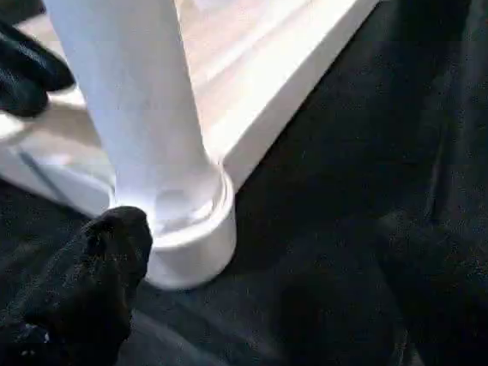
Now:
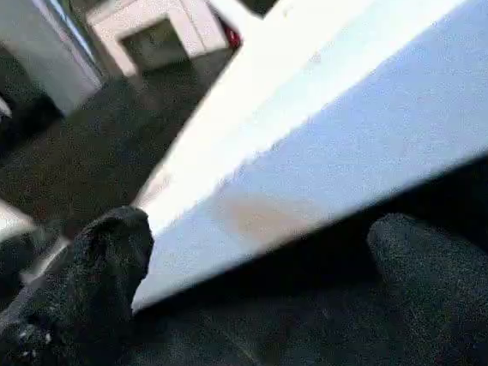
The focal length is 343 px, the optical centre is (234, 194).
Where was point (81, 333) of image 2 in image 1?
on the gripper
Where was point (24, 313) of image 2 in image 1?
on the gripper
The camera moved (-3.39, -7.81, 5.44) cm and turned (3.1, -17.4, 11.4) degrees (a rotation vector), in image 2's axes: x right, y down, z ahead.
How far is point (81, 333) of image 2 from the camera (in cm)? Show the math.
In image 1: it moves with the camera, so can't triangulate
Depth ≈ 6.4 cm
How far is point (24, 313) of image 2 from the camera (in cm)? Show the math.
In image 1: it moves with the camera, so can't triangulate
Depth ≈ 6.0 cm
